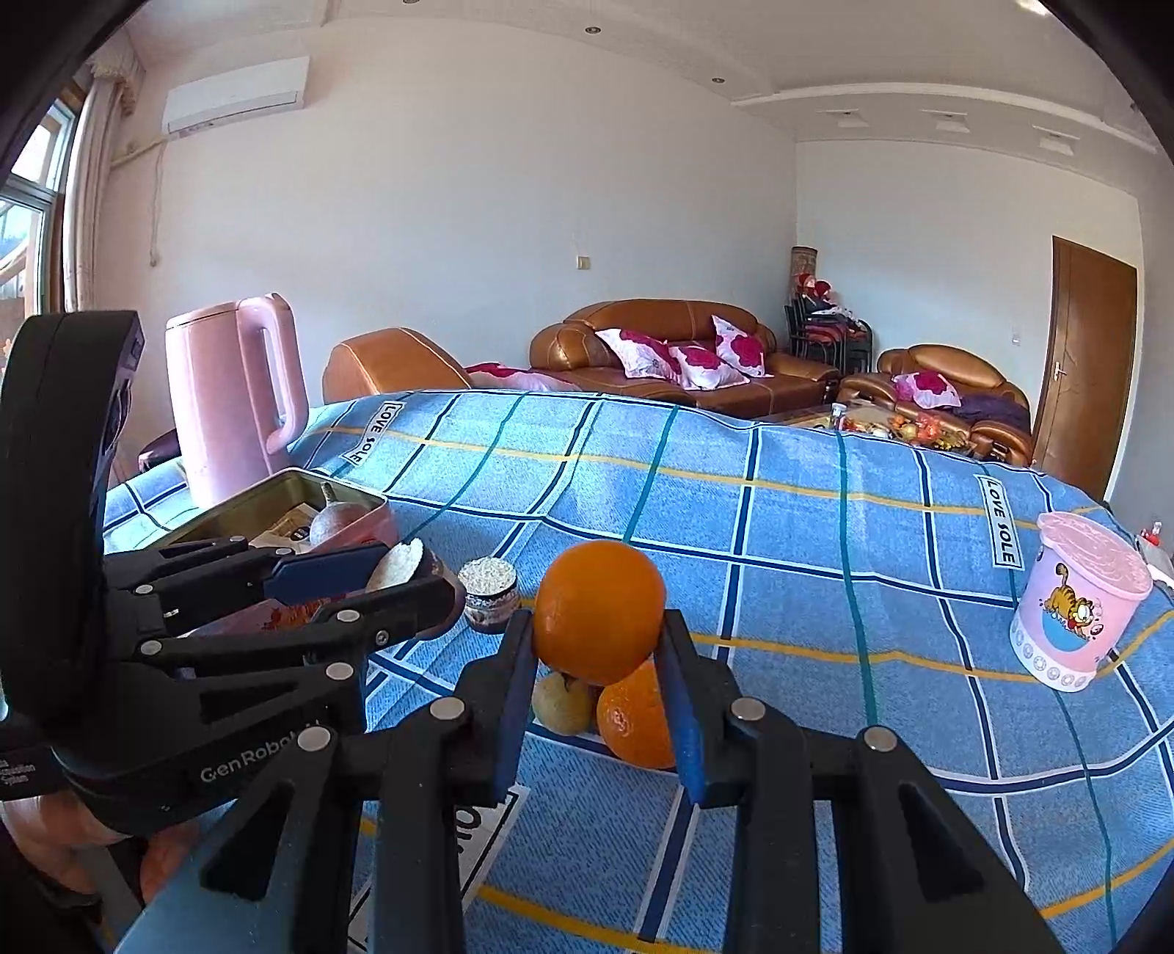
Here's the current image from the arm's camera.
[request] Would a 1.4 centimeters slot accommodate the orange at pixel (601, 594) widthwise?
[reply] No.
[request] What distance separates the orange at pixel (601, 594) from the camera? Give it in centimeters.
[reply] 11 centimeters.
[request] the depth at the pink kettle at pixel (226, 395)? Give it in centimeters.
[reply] 34 centimeters.
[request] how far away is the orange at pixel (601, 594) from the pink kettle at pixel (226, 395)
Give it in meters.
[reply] 0.47 meters.
